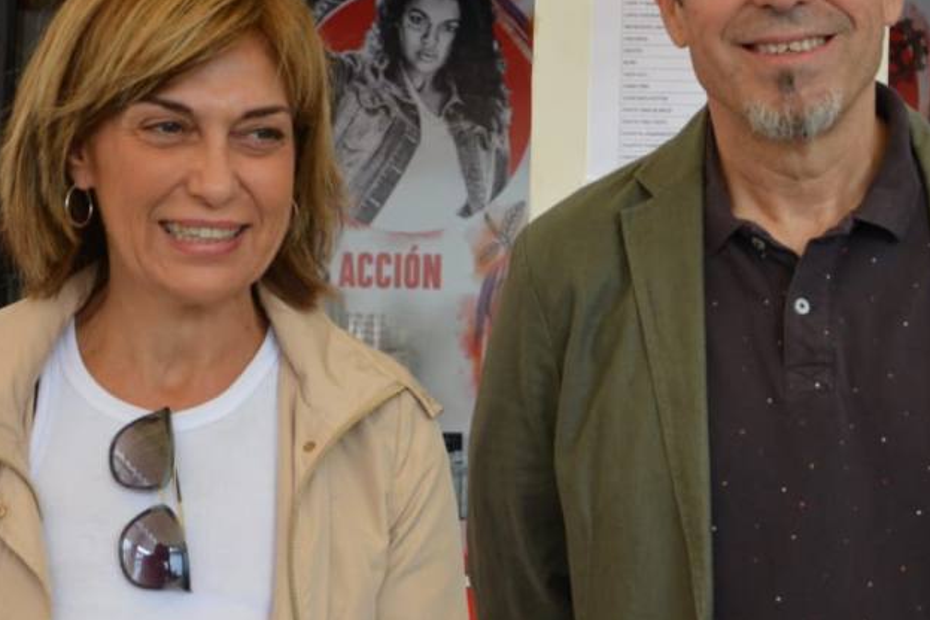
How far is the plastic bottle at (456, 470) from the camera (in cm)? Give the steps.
Edges: (449, 431), (463, 517)
Real size ≈ 23.2 cm
Apparent size = √((463 − 449)² + (517 − 431)²) = 87 px
Focal length ≈ 1800 px
Depth = focal length × real size / apparent size = 1800 × 23.2 / 87 = 480.0 cm
